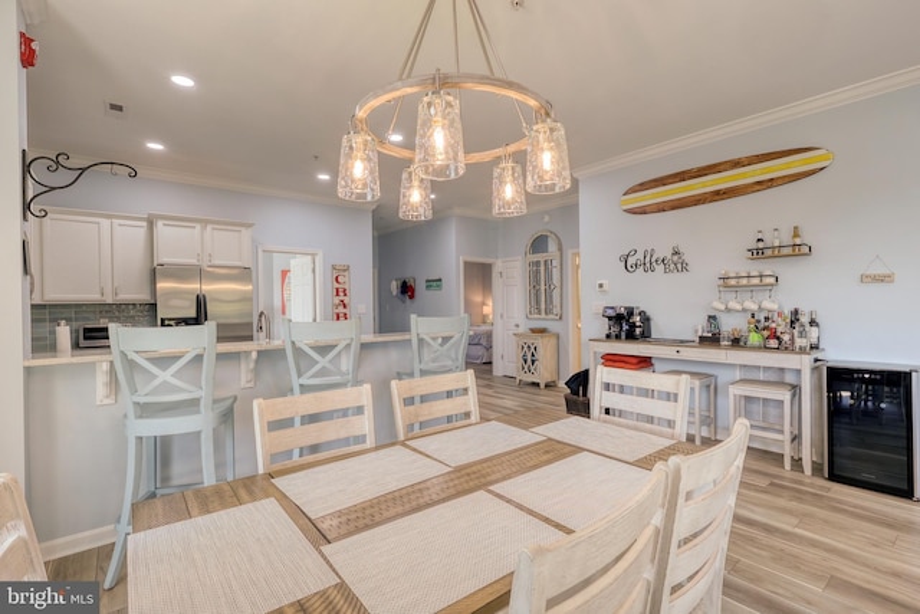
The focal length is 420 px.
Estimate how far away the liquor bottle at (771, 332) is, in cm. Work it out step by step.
Endpoints: (769, 317), (773, 349)
Real span ≈ 26.2 cm
Span in the image = sqrt((773 - 769)^2 + (349 - 317)^2) = 32 px
Depth = focal length * real span / span in the image = 420 * 26.2 / 32 = 343.9 cm
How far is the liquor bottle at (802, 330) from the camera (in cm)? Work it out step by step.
Endpoints: (799, 310), (803, 351)
Real span ≈ 32.3 cm
Span in the image = sqrt((803 - 799)^2 + (351 - 310)^2) = 41 px
Depth = focal length * real span / span in the image = 420 * 32.3 / 41 = 330.9 cm
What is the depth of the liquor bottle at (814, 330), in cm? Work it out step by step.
Endpoints: (814, 310), (814, 349)
Real span ≈ 30.5 cm
Span in the image = 349 - 310 = 39 px
Depth = focal length * real span / span in the image = 420 * 30.5 / 39 = 328.5 cm
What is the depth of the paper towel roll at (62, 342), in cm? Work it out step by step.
Endpoints: (63, 325), (63, 356)
Real span ≈ 17.1 cm
Span in the image = 356 - 325 = 31 px
Depth = focal length * real span / span in the image = 420 * 17.1 / 31 = 231.7 cm
